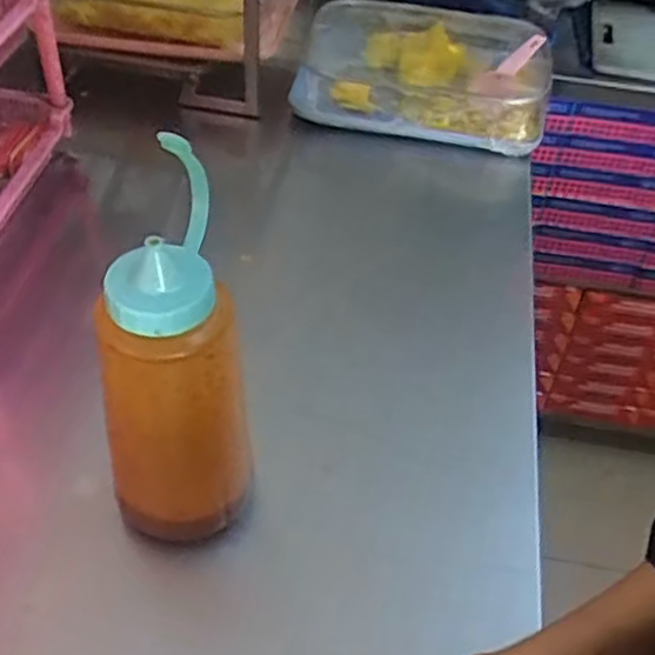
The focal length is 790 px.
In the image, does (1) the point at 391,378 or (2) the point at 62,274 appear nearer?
(1) the point at 391,378

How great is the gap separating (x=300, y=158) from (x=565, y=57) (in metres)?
0.496

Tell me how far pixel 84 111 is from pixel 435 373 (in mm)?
621

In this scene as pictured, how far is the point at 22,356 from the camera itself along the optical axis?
2.852 ft

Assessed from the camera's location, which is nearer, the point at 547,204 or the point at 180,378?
the point at 180,378

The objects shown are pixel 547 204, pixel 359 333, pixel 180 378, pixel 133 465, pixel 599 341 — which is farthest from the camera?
pixel 599 341

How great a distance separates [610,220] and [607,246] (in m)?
0.053

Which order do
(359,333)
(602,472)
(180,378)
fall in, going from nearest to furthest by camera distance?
(180,378) → (359,333) → (602,472)

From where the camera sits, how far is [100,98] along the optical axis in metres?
0.995

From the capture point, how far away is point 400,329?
71.9cm

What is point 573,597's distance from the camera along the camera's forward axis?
146.1 cm

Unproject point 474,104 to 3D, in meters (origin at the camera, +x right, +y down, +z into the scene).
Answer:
(0.174, -0.265, 0.928)

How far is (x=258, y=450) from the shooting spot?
2.102 feet

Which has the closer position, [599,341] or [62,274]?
[62,274]

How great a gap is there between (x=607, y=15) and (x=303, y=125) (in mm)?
603

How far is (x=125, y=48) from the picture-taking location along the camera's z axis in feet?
3.076

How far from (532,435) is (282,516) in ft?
0.703

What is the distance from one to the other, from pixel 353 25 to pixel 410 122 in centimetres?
19.7

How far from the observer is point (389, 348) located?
708 mm

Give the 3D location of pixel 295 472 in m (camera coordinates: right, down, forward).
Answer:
(-0.025, 0.115, 0.627)

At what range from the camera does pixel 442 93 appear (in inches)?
37.19

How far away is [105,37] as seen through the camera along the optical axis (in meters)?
0.945

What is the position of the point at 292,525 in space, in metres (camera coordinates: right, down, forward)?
(-0.027, 0.150, 0.600)
